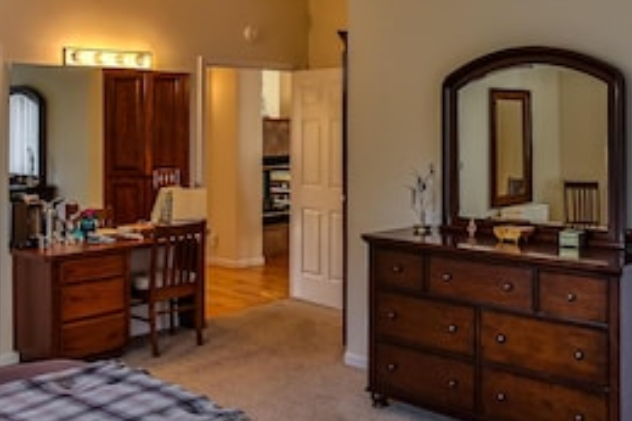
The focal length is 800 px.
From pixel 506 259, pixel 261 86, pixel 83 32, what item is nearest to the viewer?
pixel 506 259

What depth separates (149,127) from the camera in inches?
245

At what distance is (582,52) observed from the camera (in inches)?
150

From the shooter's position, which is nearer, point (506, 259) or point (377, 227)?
point (506, 259)

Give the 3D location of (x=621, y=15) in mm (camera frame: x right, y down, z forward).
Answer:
(1478, -941, 3616)

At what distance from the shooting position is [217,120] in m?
8.16

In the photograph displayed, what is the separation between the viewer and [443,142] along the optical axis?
450 cm

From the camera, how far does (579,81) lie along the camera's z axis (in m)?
3.79

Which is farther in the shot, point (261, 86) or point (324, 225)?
point (261, 86)

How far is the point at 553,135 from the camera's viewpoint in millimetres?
3937

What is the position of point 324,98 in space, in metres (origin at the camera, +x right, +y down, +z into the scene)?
(0.09, -0.93, 6.69)

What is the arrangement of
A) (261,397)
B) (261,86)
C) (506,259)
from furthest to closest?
(261,86) → (261,397) → (506,259)

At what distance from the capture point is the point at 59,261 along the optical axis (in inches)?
211

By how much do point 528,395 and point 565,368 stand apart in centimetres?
26

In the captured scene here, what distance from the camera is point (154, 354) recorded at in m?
5.68

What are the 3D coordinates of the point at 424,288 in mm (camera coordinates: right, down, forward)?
(565, 394, 4138)

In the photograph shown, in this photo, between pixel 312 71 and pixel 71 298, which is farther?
pixel 312 71

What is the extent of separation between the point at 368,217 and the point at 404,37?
3.79 feet

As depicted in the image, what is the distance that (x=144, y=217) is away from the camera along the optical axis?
6267 mm

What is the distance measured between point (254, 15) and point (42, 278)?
2.64m

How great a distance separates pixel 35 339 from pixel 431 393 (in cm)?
263

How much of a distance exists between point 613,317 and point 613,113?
99 cm

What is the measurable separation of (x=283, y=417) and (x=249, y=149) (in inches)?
163
